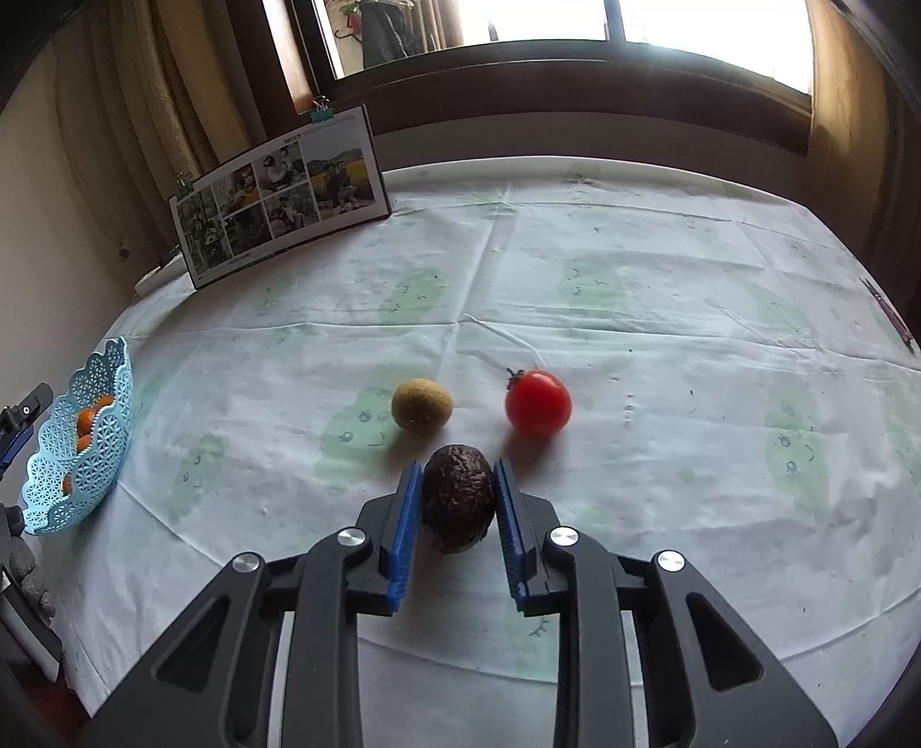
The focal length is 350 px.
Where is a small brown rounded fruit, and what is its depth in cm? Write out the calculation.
Position in the image: (420, 406)
Opposite edges: (391, 404), (452, 404)
Apparent size = 452 - 391 = 61 px
Physical size ≈ 2.8 cm
Distance = focal length · physical size / apparent size = 350 · 2.8 / 61 = 16.1 cm
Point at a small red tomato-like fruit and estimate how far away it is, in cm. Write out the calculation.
Position in the image: (539, 403)
Opposite edges: (538, 369), (538, 437)
Apparent size = 437 - 369 = 68 px
Physical size ≈ 2.9 cm
Distance = focal length · physical size / apparent size = 350 · 2.9 / 68 = 14.9 cm
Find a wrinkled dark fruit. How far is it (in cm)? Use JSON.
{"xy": [459, 494], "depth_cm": 10.3}
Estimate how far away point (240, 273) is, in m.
0.37
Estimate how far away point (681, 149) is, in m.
0.48
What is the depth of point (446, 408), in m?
0.16
